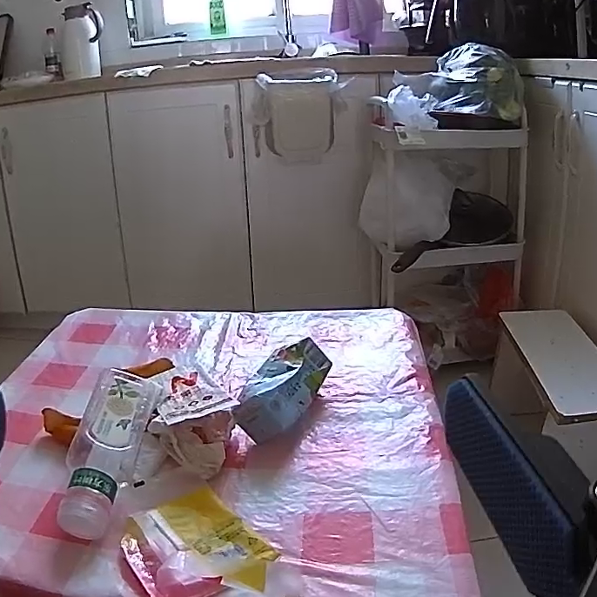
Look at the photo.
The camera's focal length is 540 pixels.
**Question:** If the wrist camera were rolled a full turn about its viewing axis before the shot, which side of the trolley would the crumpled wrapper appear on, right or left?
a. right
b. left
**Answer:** b

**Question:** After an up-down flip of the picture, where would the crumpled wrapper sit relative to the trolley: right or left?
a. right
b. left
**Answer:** b

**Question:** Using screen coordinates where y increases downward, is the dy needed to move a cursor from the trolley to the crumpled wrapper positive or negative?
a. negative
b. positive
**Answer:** b

